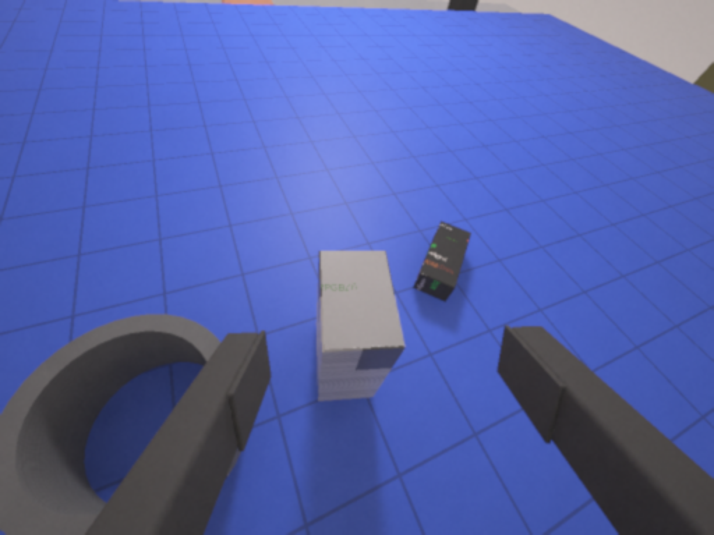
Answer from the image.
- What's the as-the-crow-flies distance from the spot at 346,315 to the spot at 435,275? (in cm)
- 12.3 cm.
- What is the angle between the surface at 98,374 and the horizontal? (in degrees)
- 90°.
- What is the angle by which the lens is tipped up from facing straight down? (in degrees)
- 37°.
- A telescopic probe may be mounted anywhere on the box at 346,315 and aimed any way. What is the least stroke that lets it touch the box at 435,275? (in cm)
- 5.4 cm.
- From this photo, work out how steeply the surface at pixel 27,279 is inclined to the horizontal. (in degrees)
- 0°.
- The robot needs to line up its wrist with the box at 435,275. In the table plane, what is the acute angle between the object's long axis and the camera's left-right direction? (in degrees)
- 66°.
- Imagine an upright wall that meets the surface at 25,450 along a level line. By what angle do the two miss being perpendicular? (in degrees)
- 90°.
